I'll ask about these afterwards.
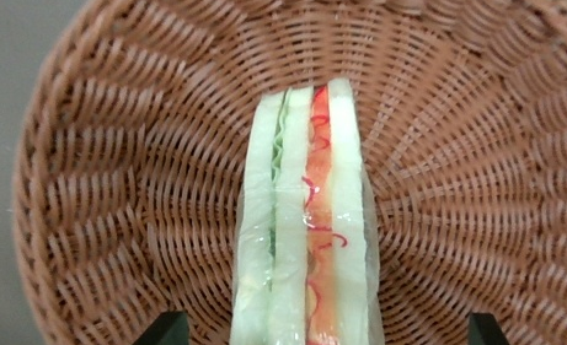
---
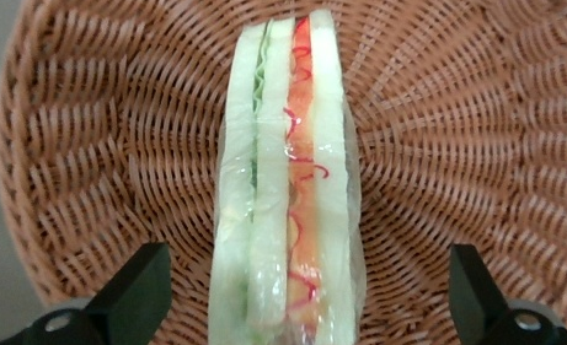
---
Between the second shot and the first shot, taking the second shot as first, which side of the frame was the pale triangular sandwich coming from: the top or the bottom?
the top

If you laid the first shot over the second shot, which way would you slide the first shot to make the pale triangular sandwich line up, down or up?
up

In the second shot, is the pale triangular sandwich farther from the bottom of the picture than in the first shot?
yes

